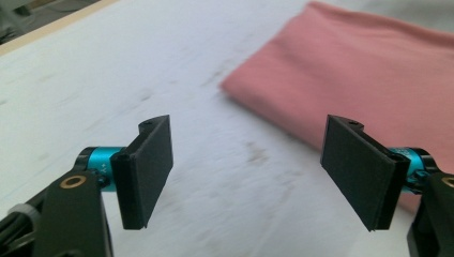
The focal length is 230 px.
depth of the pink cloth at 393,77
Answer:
about 21.6 centimetres
